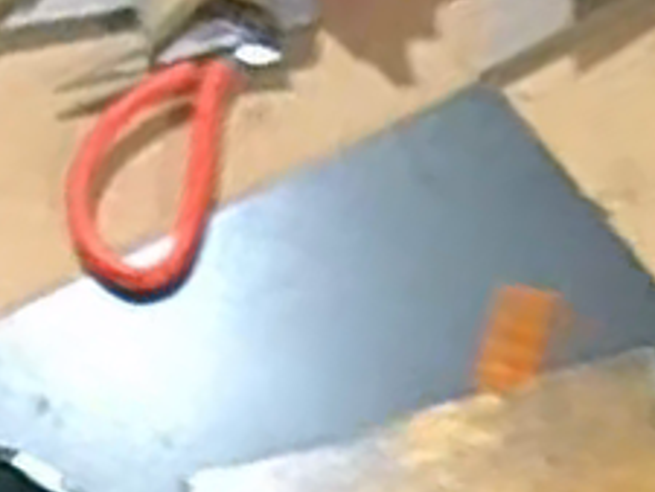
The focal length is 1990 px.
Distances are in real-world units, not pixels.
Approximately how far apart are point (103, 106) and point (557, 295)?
0.170 meters

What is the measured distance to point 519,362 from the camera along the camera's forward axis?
0.639m

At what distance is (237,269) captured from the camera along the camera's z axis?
0.651m

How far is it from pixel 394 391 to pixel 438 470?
0.035m

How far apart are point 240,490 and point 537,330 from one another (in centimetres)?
11.3

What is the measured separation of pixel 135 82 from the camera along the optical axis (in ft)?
2.270

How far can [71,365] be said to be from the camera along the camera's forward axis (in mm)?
637

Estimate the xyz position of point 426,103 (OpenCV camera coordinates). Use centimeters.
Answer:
(3.5, -5.0, 70.4)

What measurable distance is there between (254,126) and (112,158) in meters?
0.051

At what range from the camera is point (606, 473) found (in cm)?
60.2

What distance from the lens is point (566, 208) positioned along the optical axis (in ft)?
2.199

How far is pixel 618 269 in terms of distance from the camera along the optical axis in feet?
2.167

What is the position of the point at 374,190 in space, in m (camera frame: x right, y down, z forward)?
(0.016, -0.018, 0.666)

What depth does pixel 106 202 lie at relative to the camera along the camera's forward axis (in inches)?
26.78

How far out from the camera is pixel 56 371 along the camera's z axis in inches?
25.04

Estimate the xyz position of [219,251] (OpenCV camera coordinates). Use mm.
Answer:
(-35, 2, 656)
